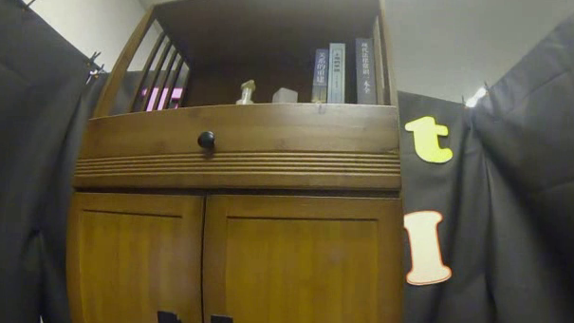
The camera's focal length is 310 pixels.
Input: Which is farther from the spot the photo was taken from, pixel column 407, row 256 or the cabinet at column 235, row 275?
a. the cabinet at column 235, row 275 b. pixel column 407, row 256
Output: b
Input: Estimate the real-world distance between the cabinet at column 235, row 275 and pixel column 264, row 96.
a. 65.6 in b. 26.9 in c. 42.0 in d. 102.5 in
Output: b
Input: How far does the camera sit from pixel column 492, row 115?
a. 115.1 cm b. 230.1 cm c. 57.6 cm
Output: a
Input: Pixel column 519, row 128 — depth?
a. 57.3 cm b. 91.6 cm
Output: b
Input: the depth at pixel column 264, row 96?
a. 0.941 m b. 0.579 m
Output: a
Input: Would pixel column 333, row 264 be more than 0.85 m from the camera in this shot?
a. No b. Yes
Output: a
